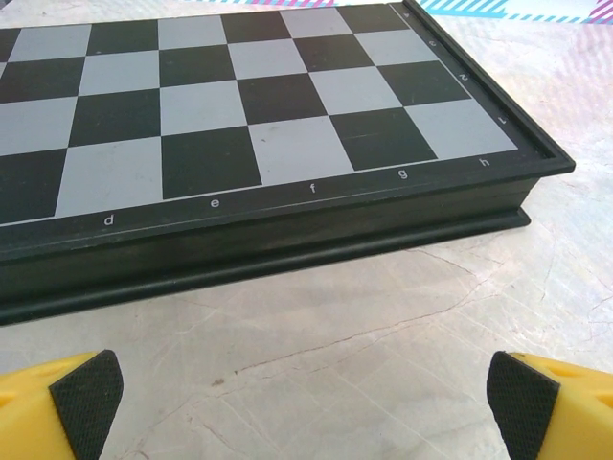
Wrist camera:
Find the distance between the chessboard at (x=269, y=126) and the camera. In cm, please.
17.8 cm.
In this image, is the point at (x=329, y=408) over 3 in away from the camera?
Yes.
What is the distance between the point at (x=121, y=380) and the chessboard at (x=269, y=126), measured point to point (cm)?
12.5 cm.
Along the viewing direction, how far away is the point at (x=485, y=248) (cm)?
18.9 cm.
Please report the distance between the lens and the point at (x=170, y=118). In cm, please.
17.9 cm.
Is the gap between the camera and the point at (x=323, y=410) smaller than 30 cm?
Yes.
